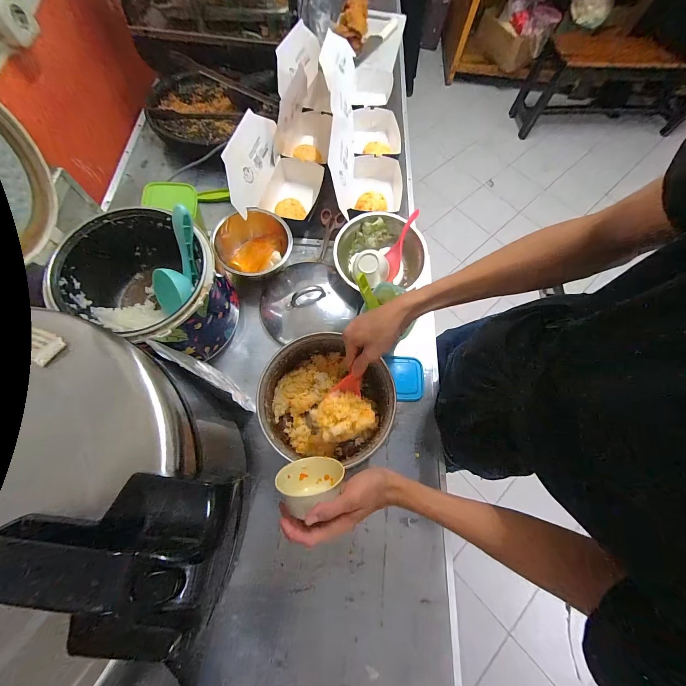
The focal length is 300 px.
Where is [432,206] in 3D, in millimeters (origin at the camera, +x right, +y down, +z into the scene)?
(586, -889, 1950)

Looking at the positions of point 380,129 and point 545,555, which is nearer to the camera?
point 545,555

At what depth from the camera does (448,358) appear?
0.606m

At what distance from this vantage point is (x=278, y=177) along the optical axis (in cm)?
77.2

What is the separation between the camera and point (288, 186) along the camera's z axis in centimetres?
78.5

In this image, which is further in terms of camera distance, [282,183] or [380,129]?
[380,129]

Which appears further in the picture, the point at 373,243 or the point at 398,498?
the point at 373,243

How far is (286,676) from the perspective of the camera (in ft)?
1.576

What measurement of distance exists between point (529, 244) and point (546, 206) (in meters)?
2.141

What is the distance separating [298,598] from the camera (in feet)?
1.717

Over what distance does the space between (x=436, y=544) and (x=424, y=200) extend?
6.453 feet

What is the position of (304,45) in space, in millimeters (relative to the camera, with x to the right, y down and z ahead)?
(-109, -843, 845)

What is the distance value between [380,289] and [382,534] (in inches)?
18.04

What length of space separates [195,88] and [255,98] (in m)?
0.243

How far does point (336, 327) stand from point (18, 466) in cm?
61.2

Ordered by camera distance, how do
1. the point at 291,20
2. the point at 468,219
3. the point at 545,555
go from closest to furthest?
the point at 545,555
the point at 291,20
the point at 468,219

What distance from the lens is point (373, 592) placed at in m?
0.524

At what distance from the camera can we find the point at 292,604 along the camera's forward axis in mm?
521

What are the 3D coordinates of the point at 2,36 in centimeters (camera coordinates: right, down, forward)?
(-73.6, -66.2, 64.5)

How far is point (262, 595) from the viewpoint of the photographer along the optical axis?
20.77 inches

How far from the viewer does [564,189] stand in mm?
2071

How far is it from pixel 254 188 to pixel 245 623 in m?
0.855

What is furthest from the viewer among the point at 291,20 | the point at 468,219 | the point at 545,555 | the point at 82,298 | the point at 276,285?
the point at 468,219
